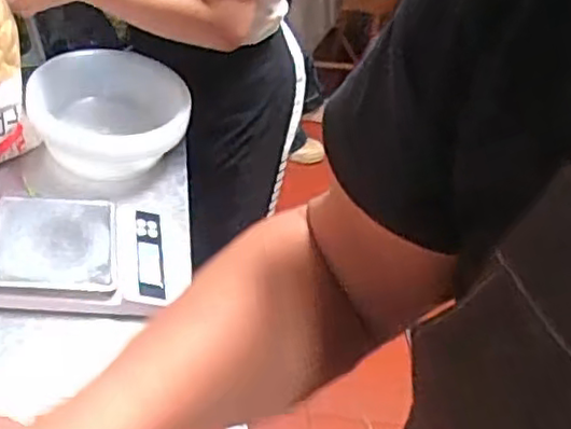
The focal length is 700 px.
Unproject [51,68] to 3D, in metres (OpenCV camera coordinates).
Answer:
(-0.338, -0.213, 0.971)

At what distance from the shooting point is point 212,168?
3.723 feet

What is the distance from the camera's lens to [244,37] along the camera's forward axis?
3.260 ft

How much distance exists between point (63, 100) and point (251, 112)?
0.967 feet

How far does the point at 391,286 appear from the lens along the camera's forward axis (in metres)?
0.425

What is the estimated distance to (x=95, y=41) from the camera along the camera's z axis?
42.88 inches

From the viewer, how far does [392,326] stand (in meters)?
0.442

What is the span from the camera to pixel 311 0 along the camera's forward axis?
208.2 centimetres

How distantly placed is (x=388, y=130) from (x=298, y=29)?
1.913 meters

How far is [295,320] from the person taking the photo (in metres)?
0.399

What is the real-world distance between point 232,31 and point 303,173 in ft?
5.025

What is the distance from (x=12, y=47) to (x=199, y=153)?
13.98 inches

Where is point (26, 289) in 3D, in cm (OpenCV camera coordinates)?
(-28.7, 8.4, 74.6)

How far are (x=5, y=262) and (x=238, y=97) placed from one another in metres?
0.461

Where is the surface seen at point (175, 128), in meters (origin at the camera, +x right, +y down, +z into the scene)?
(-0.147, -0.114, 0.922)

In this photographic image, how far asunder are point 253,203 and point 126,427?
97.7 cm

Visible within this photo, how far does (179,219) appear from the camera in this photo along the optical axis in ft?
3.031

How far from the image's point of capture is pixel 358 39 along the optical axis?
273.8 cm
